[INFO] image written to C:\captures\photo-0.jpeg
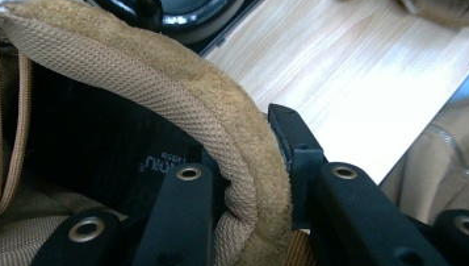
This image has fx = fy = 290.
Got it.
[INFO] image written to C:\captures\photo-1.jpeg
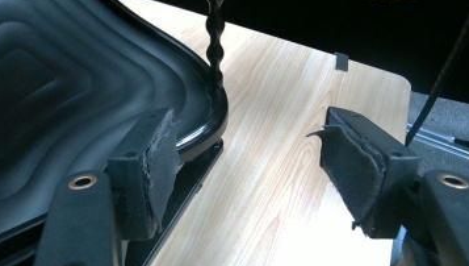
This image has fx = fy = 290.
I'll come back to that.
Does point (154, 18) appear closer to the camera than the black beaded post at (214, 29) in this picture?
nope
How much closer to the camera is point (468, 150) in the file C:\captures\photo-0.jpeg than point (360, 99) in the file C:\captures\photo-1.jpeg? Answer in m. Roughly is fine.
0.13m
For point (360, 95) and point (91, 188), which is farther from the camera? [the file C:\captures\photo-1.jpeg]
point (360, 95)
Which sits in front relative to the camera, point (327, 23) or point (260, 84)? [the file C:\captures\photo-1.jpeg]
point (260, 84)
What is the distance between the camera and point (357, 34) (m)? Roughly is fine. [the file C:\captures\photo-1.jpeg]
approximately 1.06m
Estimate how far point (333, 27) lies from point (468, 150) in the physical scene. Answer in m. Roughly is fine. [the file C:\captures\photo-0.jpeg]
approximately 0.20m
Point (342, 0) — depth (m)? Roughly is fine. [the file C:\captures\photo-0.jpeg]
approximately 0.31m
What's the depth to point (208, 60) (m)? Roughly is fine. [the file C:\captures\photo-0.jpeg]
approximately 0.29m
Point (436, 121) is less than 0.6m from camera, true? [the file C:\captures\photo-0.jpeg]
yep
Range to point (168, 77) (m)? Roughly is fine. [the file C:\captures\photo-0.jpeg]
approximately 0.08m
